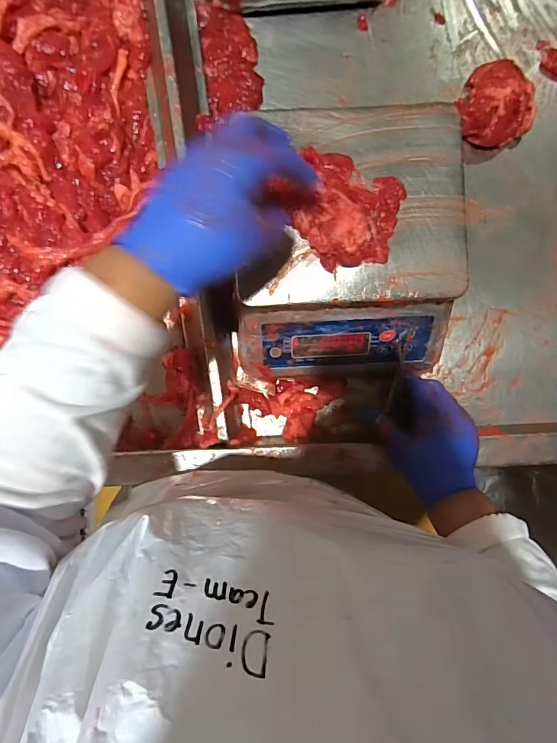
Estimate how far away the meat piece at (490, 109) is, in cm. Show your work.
Endpoints: (495, 60), (495, 149)
Physical size ≈ 10.8 cm
Size in the image = 149 - 60 = 89 px
Focal length ≈ 420 px
Distance from the camera = focal length * physical size / size in the image = 420 * 10.8 / 89 = 51.0 cm
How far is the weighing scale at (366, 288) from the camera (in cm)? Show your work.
Endpoints: (357, 108), (357, 374)
Physical size ≈ 28.7 cm
Size in the image = 374 - 108 = 266 px
Distance from the camera = focal length * physical size / size in the image = 420 * 28.7 / 266 = 45.3 cm
